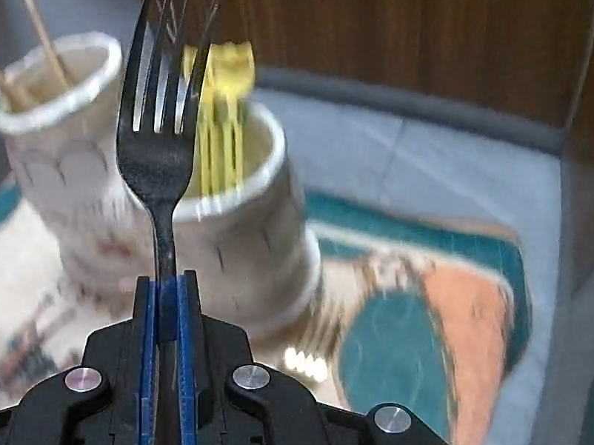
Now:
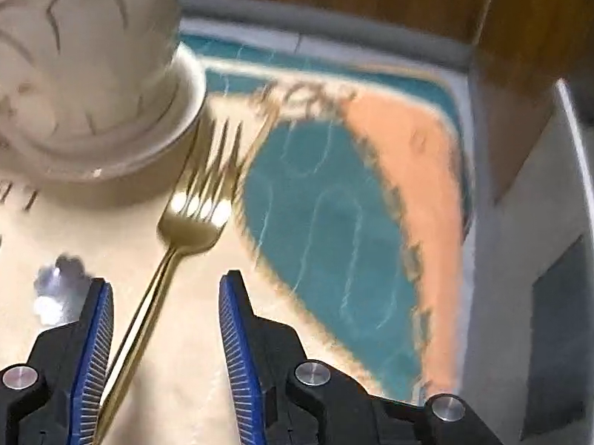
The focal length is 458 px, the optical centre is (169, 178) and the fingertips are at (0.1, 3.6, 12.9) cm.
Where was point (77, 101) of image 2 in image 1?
[229, 295]
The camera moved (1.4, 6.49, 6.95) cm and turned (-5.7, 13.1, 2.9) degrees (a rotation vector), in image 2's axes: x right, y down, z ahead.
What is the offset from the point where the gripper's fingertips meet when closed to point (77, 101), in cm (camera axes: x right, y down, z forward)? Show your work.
Same point in image 1: (229, 295)
Lens distortion: small
Without the rotation = (229, 295) rotated by (5.7, -13.1, -2.9) degrees = (128, 246)
Disparity in y = 246 − 101 = 145 px
Pixels from centre = 246 − 178 = 68 px
Depth = (focal length × move down − pixels from centre × move ahead) / disparity = (458 × 6.49 − 68 × 6.95) / 145 = (2972.42 − 472.6) / 145 = 2499.82 / 145 = 17.2 cm
Right of the camera = (x − centre x) × depth / focal length = (77 − 169) × 17.2 / 458 = -3.5 cm
Down from the camera = (y − centre y) × depth / focal length = (101 − 178) × 17.2 / 458 = -2.9 cm
Offset = (right, down, depth) − fingertips = (-3.5, -2.9, 17.2) − (0.1, 3.6, 12.9) = (-3.6, -6.5, 4.3) cm
Would the fingertips close on that exact spot? no
